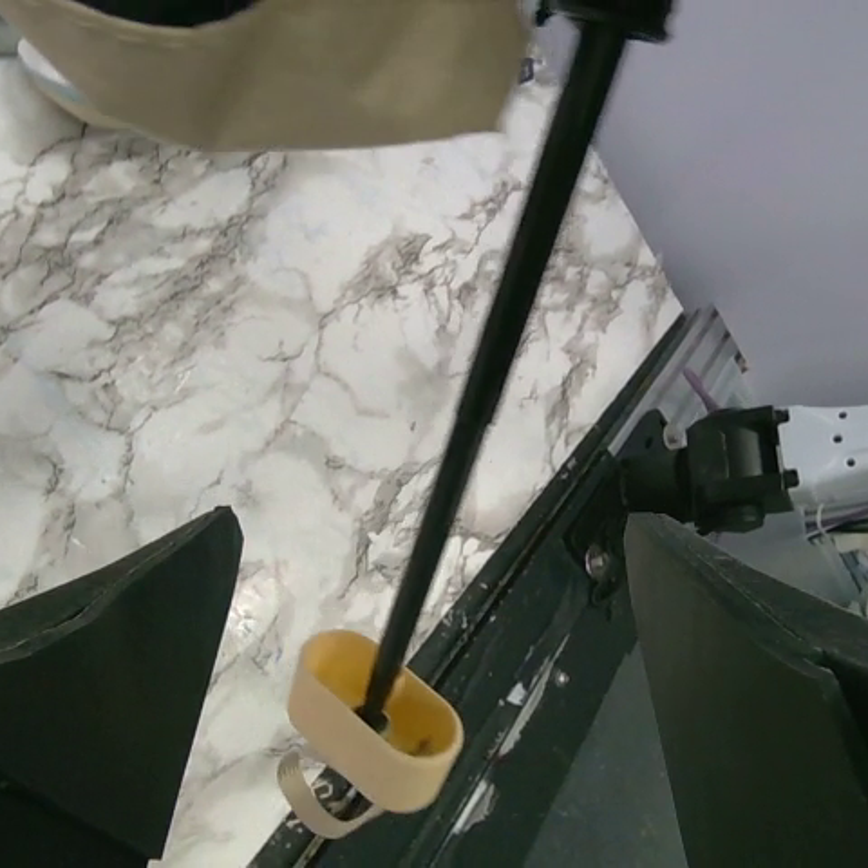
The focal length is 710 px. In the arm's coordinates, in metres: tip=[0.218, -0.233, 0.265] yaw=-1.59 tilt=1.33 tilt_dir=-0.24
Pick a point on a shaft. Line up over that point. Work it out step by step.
Shaft: pixel (500, 342)
Spot straight below the gripper: (103, 634)
Error right in the image ≈ -0.010 m, ignoring height (the point only appears right of the landing spot because of the viewpoint)
Error up in the image ≈ 0.029 m
Image right, in the arm's axes = (cos(yaw), sin(yaw)) = (cos(-1.59), sin(-1.59)) = (-0.019, -1.000)
Image up, in the arm's axes = (-sin(yaw), cos(yaw)) = (1.000, -0.019)
Move = error right · image right + error up · image up = -0.010 · (-0.019, -1.000) + 0.029 · (1.000, -0.019) = (0.029, 0.009) m
Target = tip + move = (0.218, -0.233) + (0.029, 0.009) = (0.247, -0.224) m
Distance to move = √(0.029² + 0.009²) = 0.030 m
Lined up to begin with (within 0.02 m)? 0.030 ≥ 0.02, so no
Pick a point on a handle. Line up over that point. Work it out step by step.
Handle: pixel (373, 720)
Spot straight below the gripper: (103, 634)
Error right in the image ≈ 0.026 m
Error up in the image ≈ -0.037 m
Image right, in the arm's axes = (cos(yaw), sin(yaw)) = (cos(-1.59), sin(-1.59)) = (-0.019, -1.000)
Image up, in the arm's axes = (-sin(yaw), cos(yaw)) = (1.000, -0.019)
Move = error right · image right + error up · image up = 0.026 · (-0.019, -1.000) + (-0.037) · (1.000, -0.019) = (-0.037, -0.025) m
Target = tip + move = (0.218, -0.233) + (-0.037, -0.025) = (0.181, -0.258) m
Distance to move = √((-0.037)² + (-0.025)²) = 0.045 m
Lined up to begin with (within 0.02 m)? 0.045 ≥ 0.02, so no
